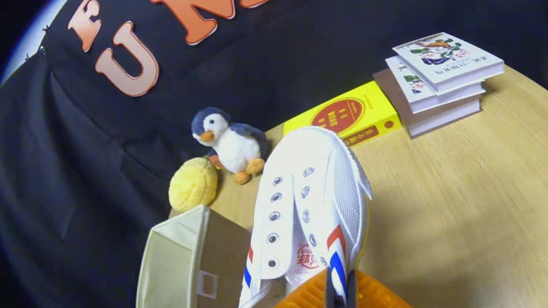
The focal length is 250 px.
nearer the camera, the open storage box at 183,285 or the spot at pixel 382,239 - The spot at pixel 382,239.
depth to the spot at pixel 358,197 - 13.9 centimeters.
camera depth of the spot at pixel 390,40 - 57.6 centimeters.
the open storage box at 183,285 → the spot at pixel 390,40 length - 85.0 centimeters.
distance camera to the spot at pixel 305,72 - 71.0 centimeters.
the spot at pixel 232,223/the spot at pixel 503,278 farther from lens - The spot at pixel 232,223.
